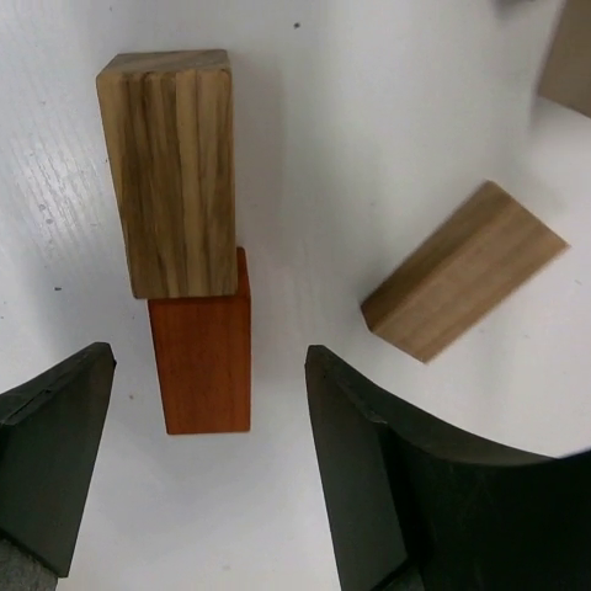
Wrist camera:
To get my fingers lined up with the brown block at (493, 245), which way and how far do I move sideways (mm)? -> 87 millimetres right.
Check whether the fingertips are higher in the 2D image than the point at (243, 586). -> Yes.
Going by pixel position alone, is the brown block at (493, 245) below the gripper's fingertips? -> No.
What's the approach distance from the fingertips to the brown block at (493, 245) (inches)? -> 0.9 inches.
